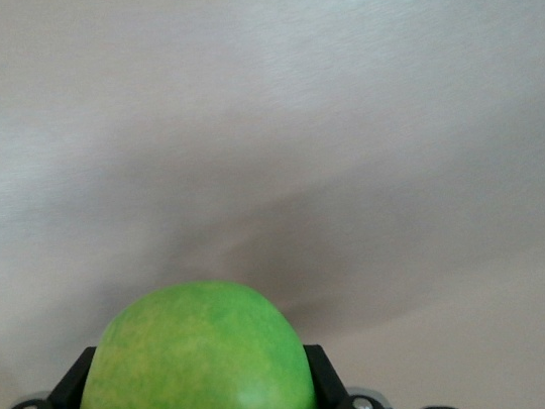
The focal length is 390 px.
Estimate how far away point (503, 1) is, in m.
0.16
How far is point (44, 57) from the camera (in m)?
0.18
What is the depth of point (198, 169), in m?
0.20
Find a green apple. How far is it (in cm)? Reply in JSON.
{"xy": [200, 372], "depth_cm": 11.3}
